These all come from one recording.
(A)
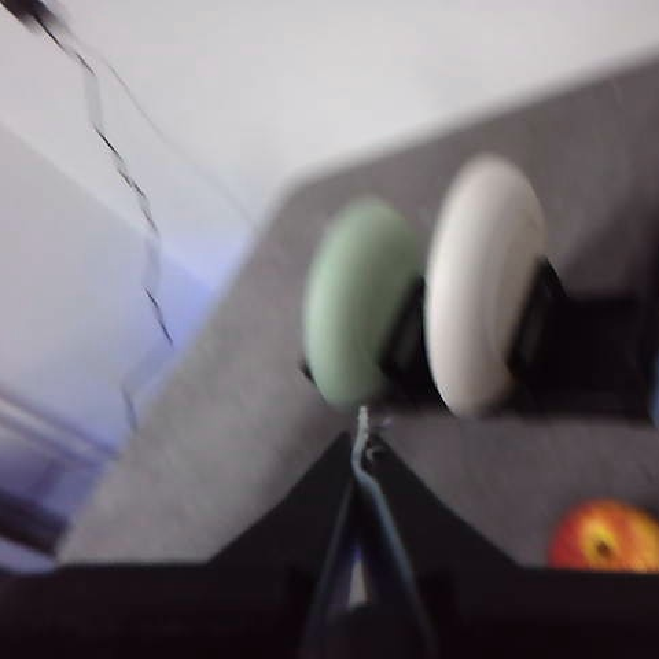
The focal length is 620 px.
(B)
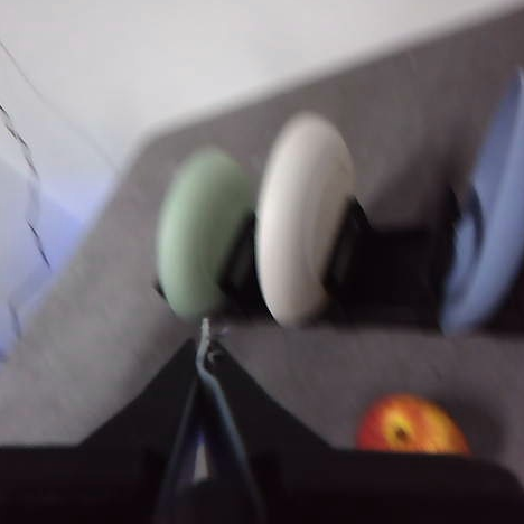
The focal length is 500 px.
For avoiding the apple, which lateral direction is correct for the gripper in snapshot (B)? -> Left.
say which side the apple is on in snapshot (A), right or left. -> Right.
